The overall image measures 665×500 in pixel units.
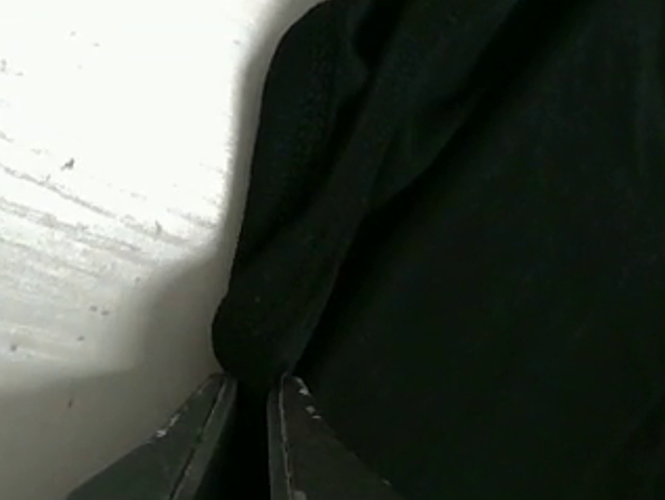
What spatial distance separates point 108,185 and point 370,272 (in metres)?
0.064

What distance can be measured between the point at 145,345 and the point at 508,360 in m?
0.109

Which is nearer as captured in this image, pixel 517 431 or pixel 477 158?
pixel 477 158

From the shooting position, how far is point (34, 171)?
13.0cm

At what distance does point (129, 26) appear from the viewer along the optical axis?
139 millimetres

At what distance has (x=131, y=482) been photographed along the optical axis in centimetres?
9.0

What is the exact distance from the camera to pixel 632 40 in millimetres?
230

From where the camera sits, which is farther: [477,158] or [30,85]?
[477,158]

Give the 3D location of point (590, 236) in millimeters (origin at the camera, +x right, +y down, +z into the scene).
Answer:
(72, -4, 237)

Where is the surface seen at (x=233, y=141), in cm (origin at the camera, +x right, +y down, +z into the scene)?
(-1.9, -2.0, 15.6)

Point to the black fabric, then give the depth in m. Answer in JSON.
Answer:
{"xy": [544, 209], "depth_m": 0.219}

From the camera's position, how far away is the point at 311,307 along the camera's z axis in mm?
166

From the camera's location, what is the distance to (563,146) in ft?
0.721

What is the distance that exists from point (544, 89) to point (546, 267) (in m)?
0.048

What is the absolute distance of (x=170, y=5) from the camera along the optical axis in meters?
0.144

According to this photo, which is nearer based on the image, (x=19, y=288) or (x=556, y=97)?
(x=19, y=288)

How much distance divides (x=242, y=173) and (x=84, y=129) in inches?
1.32

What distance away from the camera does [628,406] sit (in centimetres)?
26.7
